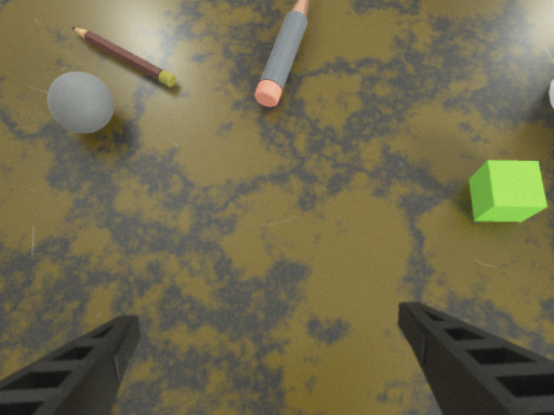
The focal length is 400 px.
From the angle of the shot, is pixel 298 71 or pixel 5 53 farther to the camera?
pixel 5 53

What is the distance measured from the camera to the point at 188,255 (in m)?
0.244

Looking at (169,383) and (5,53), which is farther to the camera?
(5,53)

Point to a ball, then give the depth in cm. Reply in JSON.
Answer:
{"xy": [80, 102], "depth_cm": 24.6}

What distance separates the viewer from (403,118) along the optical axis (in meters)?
0.268

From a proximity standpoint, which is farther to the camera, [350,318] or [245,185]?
[245,185]

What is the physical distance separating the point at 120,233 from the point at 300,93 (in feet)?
0.507

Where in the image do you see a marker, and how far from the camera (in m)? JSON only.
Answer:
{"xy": [282, 55], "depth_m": 0.272}

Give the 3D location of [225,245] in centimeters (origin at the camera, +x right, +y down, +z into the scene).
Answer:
(-3.2, 2.4, 24.5)

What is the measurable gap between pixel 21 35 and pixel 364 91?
273 mm

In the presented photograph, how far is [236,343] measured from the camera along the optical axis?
225 millimetres

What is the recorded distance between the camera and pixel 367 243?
240 millimetres

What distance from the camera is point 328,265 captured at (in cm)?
23.7

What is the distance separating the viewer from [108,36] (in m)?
0.308

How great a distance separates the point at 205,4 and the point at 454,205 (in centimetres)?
24.1

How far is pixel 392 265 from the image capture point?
0.235 meters

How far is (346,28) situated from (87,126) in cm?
19.8

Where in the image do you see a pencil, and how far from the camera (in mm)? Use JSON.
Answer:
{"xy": [128, 57], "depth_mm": 289}

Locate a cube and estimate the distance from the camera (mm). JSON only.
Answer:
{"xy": [506, 191], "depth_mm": 218}

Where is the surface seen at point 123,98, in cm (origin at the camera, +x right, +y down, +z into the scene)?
(-11.1, -7.9, 28.7)

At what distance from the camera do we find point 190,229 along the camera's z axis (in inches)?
9.85
